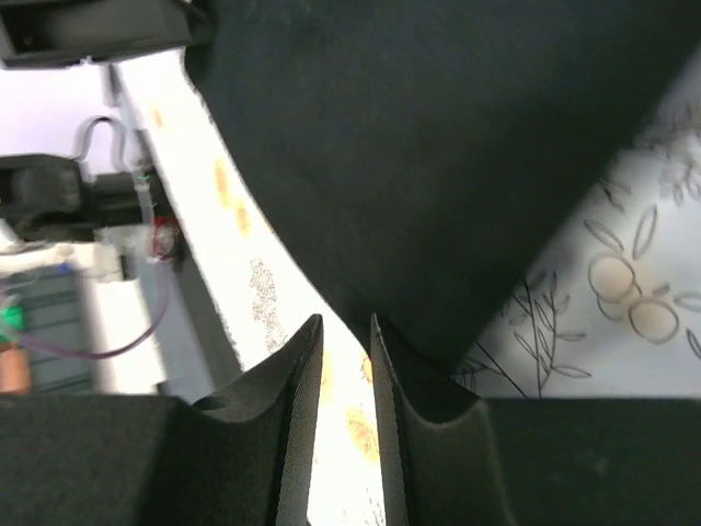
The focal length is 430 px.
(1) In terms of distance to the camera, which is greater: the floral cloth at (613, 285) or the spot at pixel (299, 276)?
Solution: the spot at pixel (299, 276)
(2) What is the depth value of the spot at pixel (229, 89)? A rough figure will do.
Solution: about 9 inches
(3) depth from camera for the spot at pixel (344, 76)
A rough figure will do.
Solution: about 5 inches
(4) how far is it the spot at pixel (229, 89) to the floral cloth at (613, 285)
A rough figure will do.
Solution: about 8 inches
